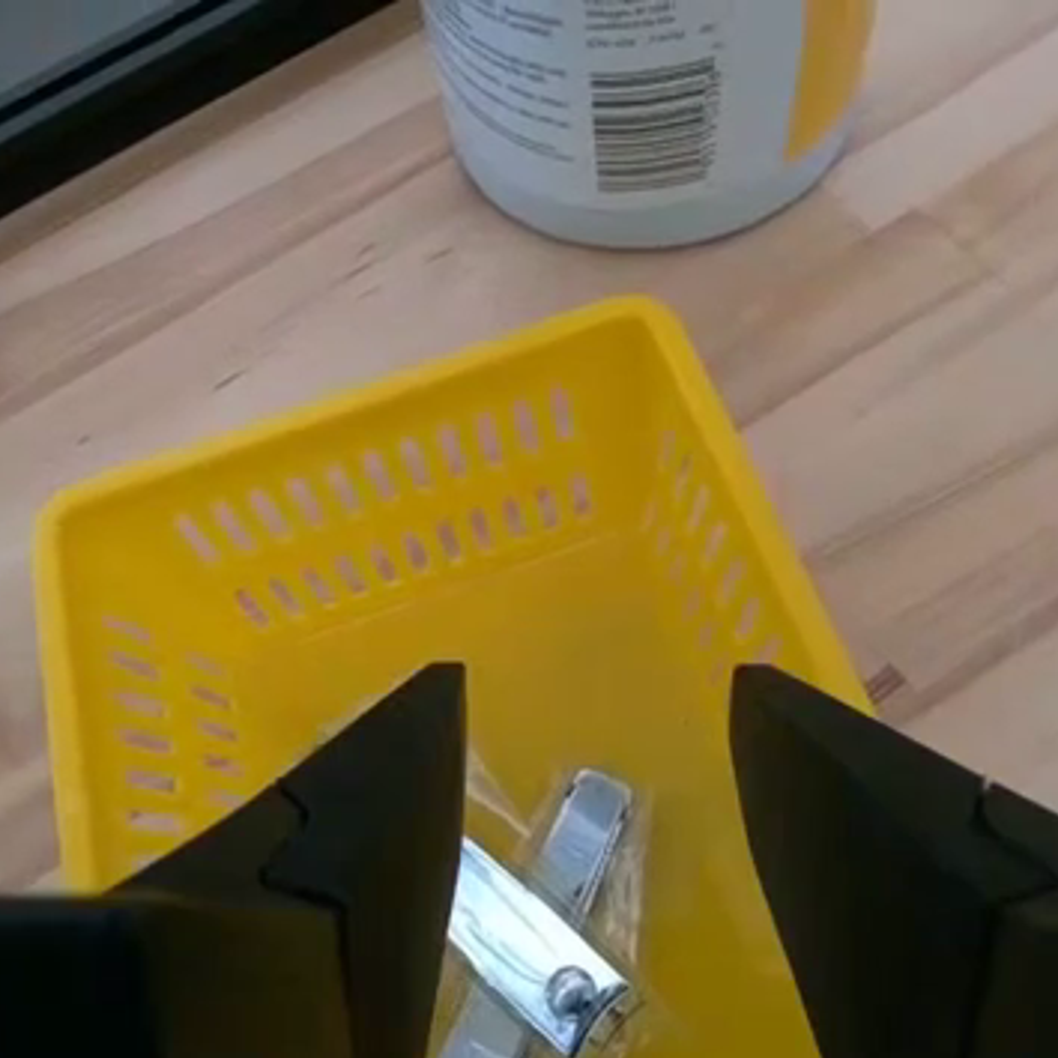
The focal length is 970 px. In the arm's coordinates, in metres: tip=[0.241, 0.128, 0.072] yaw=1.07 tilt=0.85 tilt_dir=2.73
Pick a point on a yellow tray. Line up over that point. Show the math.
Yellow tray: pixel (497, 518)
Going straight down, the gripper lands at: (614, 845)
Gap right in the image: about -0.019 m
Gap up in the image: about 0.060 m
Image right, in the arm's axes = (cos(yaw), sin(yaw)) = (cos(1.07), sin(1.07)) = (0.480, 0.877)
Image up, in the arm's axes = (-sin(yaw), cos(yaw)) = (-0.877, 0.480)
Move = gap right * image right + gap up * image up = -0.019 * (0.480, 0.877) + 0.060 * (-0.877, 0.480) = (-0.062, 0.012) m
Goal = tip + move = (0.241, 0.128) + (-0.062, 0.012) = (0.179, 0.140) m
Distance to move = sqrt((-0.062)^2 + 0.012^2) = 0.063 m
Lined up before moving (within 0.02 m)? 0.063 >= 0.02, so no
